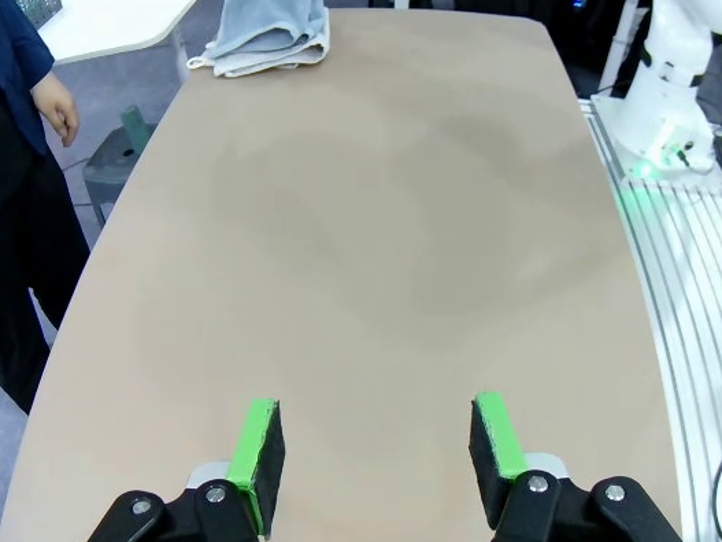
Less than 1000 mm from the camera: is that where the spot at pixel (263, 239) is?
yes
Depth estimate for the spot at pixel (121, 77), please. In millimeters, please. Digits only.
2444
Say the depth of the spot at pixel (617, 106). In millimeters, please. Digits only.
836
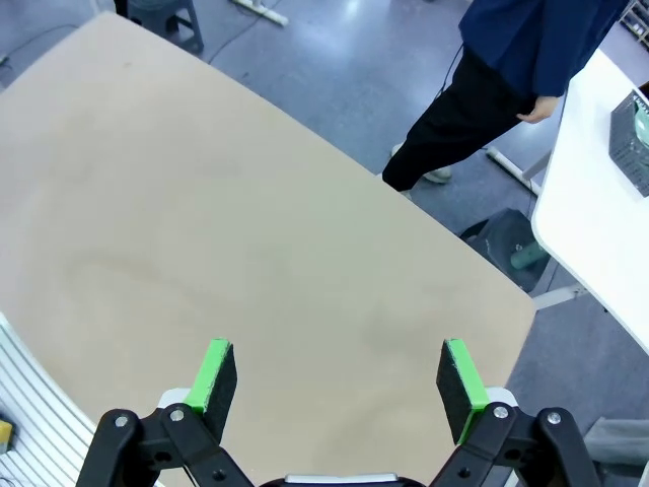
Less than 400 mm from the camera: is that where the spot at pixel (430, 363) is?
no
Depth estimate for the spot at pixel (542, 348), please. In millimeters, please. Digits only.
1551
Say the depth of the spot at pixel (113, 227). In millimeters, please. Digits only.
513
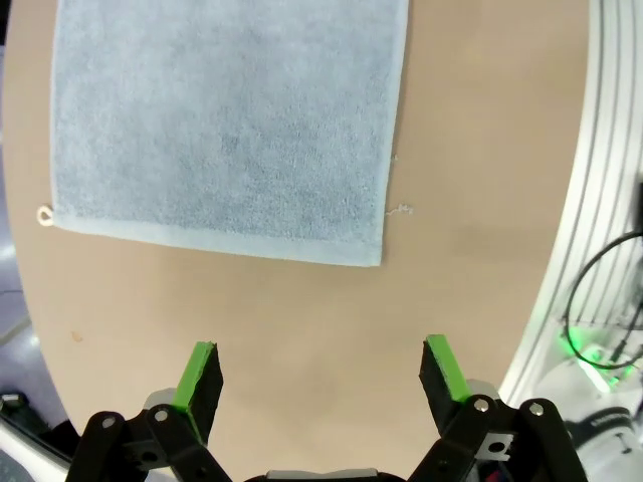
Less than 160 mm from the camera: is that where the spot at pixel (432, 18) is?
no
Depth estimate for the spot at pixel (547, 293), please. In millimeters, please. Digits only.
420
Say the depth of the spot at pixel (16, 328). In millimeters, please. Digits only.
1404
